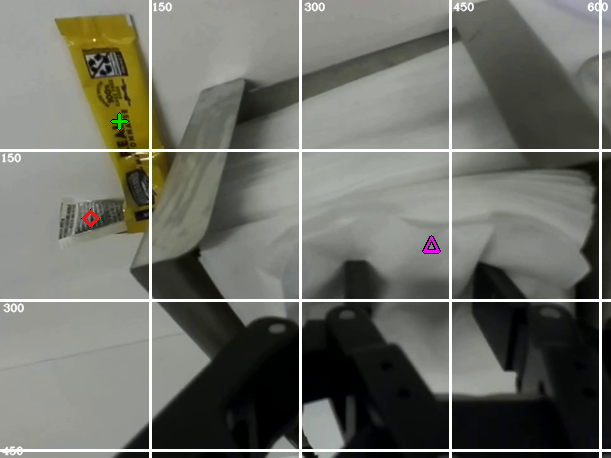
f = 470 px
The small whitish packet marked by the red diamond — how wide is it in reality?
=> Approx. 3.2 centimetres.
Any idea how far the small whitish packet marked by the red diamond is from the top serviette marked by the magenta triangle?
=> Approx. 18.4 centimetres.
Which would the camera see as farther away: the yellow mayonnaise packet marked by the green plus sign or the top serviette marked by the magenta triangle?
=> The yellow mayonnaise packet.
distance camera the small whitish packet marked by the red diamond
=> Approx. 24.1 centimetres.
